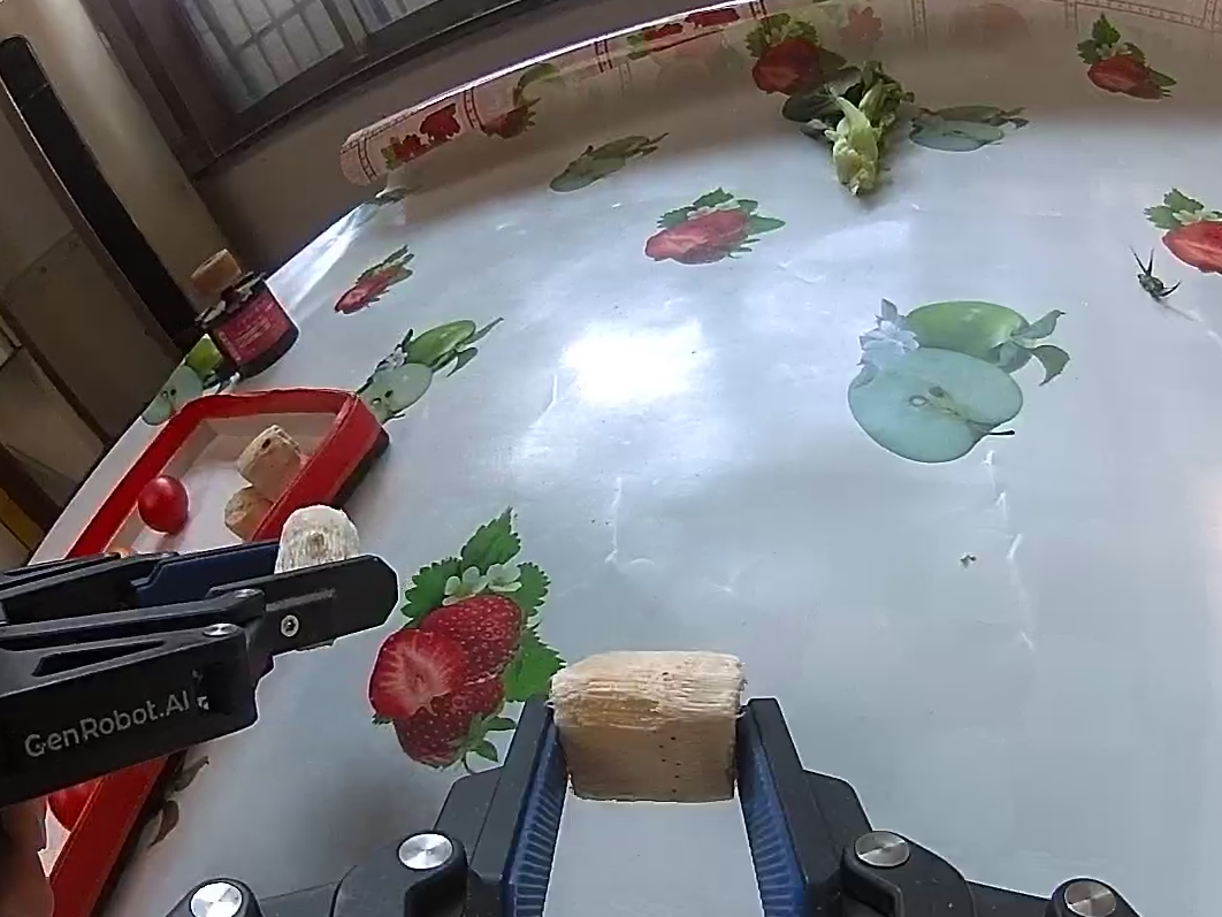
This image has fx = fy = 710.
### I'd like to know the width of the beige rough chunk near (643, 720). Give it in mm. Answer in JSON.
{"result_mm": 27}

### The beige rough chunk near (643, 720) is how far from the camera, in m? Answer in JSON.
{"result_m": 0.104}

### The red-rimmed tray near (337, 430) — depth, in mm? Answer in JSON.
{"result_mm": 282}

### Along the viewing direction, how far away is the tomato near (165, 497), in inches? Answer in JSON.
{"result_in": 12.9}

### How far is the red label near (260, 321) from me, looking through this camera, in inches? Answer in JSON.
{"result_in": 17.1}

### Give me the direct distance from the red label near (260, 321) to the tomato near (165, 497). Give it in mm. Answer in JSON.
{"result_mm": 170}

